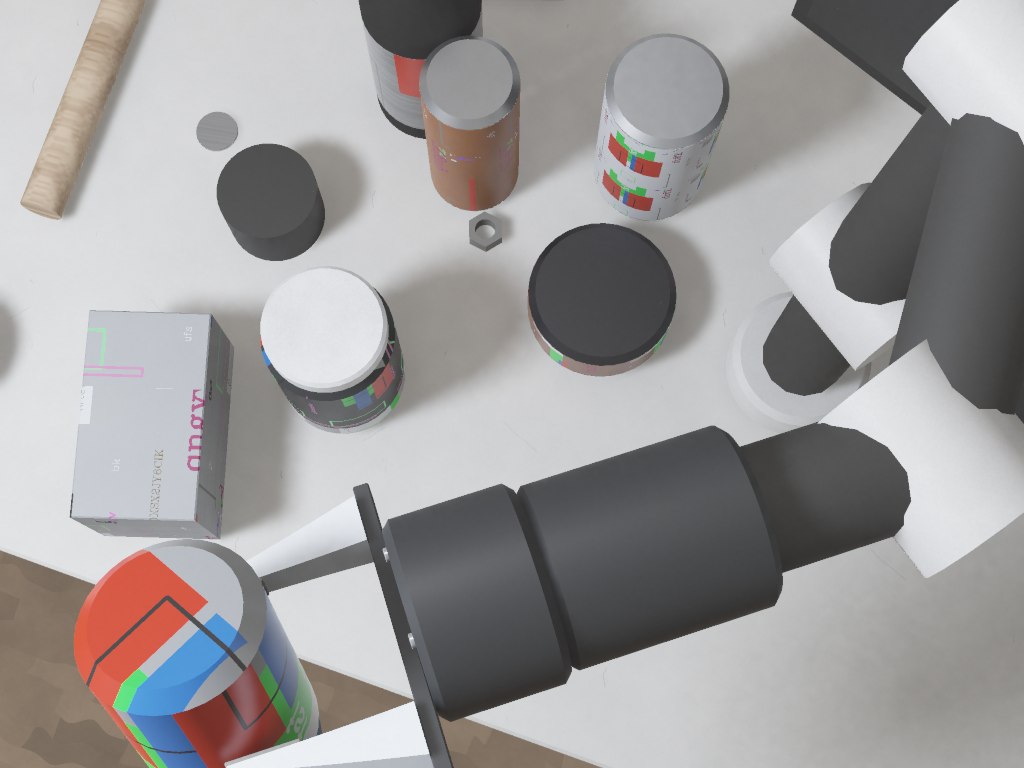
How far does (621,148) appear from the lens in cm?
84.4

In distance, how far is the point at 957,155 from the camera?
1.764 feet

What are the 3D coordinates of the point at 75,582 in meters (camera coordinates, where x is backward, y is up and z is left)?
(-1.778, -0.227, 0.499)

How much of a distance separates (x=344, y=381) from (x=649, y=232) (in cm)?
23.4

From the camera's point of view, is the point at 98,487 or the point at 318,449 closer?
the point at 98,487

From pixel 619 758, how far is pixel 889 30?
419 millimetres

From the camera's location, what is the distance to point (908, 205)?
2.023ft

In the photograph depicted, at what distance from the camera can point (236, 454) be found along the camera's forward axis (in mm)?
901

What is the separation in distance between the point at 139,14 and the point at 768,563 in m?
0.607

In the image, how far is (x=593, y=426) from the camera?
0.905 metres

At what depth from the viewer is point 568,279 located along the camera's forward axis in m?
0.889

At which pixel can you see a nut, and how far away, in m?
(481, 221), 0.926 m

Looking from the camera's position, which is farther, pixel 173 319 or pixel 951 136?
pixel 173 319

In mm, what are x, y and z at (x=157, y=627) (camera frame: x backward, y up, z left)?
(-482, -75, 110)

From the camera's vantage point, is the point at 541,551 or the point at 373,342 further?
the point at 373,342

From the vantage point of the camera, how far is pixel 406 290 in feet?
3.031

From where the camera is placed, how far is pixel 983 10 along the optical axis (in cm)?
52.3

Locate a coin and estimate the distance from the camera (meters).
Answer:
(217, 131), 0.944 meters

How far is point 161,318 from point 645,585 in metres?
0.420
